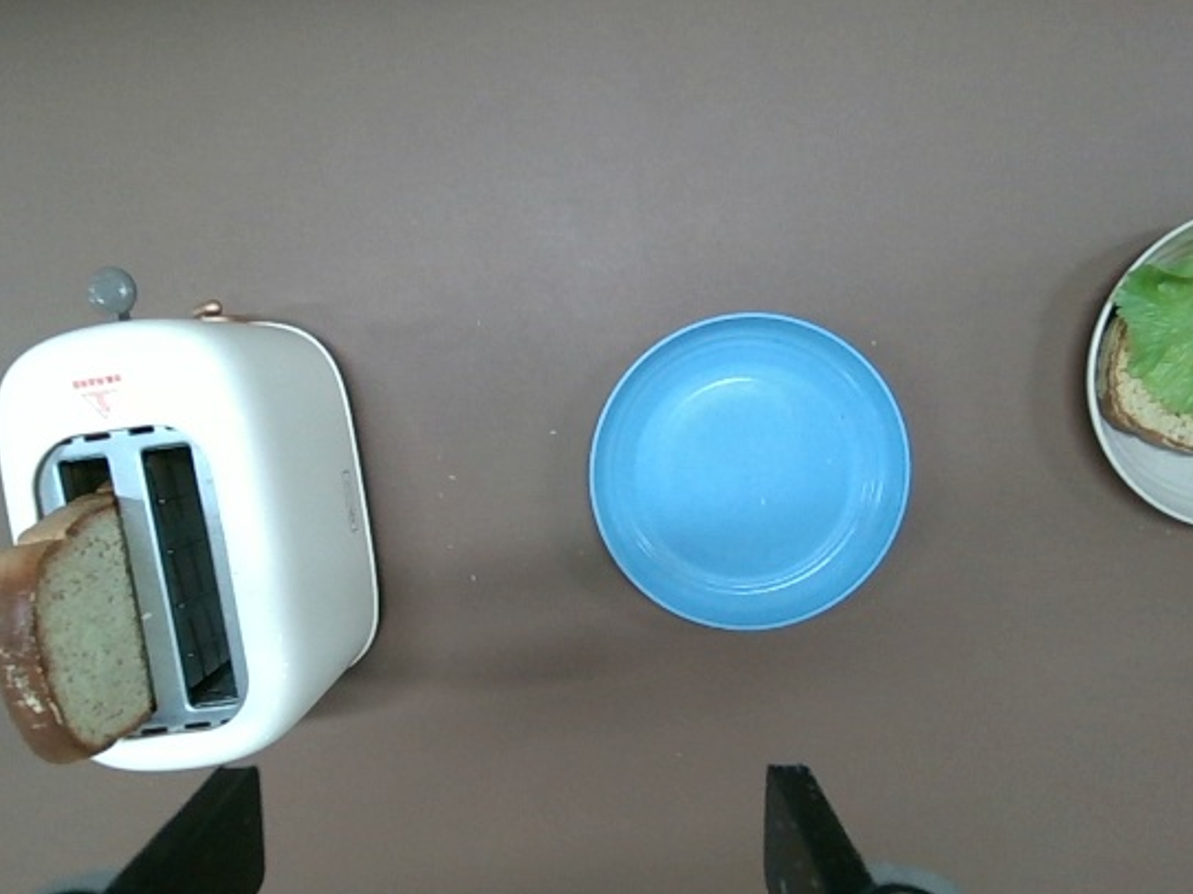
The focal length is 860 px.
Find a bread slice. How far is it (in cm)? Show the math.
Pixel: (62, 606)
Edge pixels: (43, 521), (89, 757)
Size in the image = sqrt((89 - 43)^2 + (757 - 521)^2) = 240 px
True size ≈ 10.3 cm
Depth = focal length * true size / size in the image = 860 * 10.3 / 240 = 36.9 cm
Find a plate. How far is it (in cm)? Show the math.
Pixel: (751, 450)
Edge pixels: (590, 471), (910, 471)
Size in the image = 910 - 590 = 320 px
True size ≈ 19.9 cm
Depth = focal length * true size / size in the image = 860 * 19.9 / 320 = 53.5 cm
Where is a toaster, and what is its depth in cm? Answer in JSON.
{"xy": [214, 419], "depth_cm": 39.9}
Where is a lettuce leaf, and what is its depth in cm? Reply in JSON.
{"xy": [1191, 309], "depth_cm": 50.1}
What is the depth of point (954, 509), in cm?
55.2
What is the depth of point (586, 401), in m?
0.55
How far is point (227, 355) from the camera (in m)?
0.41
